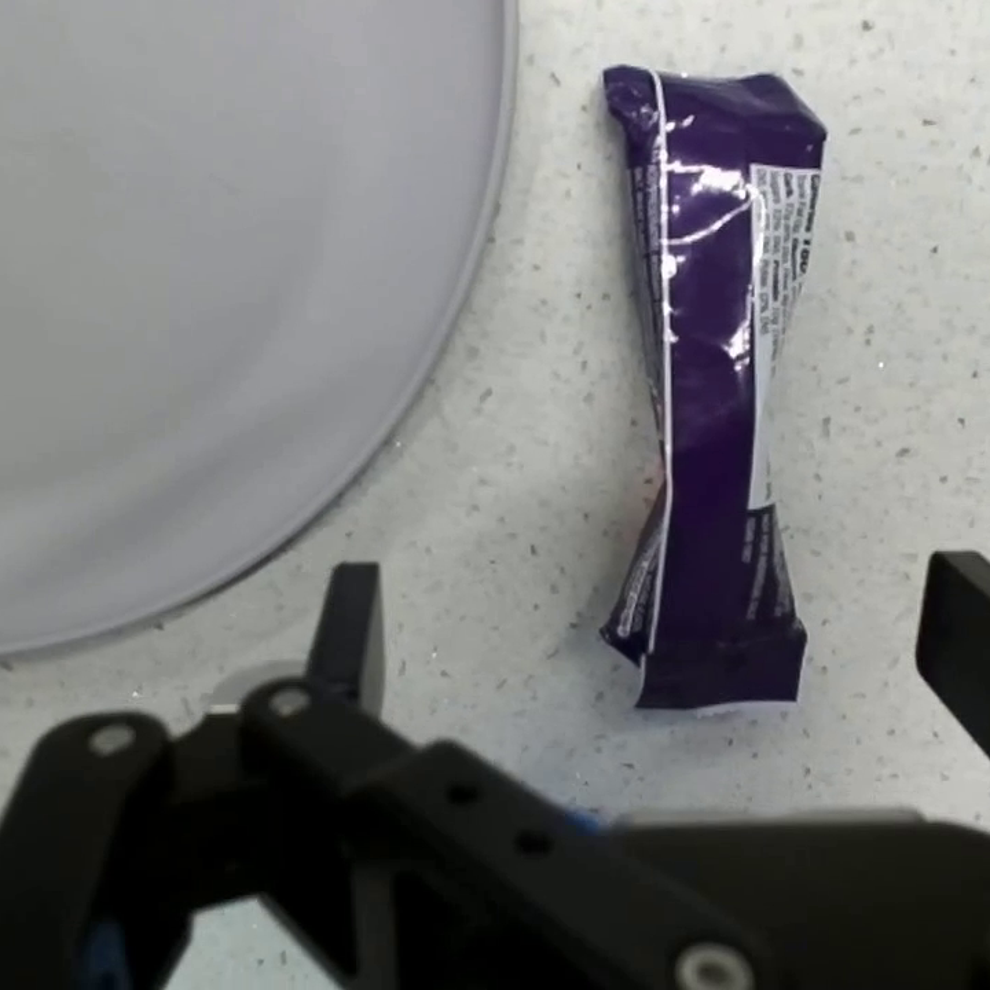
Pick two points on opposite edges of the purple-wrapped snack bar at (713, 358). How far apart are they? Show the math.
Actual size ≈ 13.8 cm
Opposite edges: (712, 707), (714, 80)
Size in the image = √((714 − 712)² + (707 − 80)²) = 627 px
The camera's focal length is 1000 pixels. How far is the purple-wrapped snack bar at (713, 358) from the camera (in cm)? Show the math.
Distance from the camera = focal length × actual size / size in the image = 1000 × 13.8 / 627 = 22.0 cm
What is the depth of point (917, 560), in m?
0.251
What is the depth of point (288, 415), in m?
0.224
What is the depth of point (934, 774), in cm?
27.1
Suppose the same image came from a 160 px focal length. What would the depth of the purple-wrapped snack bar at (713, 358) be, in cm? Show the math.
Distance from the camera = focal length × actual size / size in the image = 160 × 13.8 / 627 = 3.5 cm
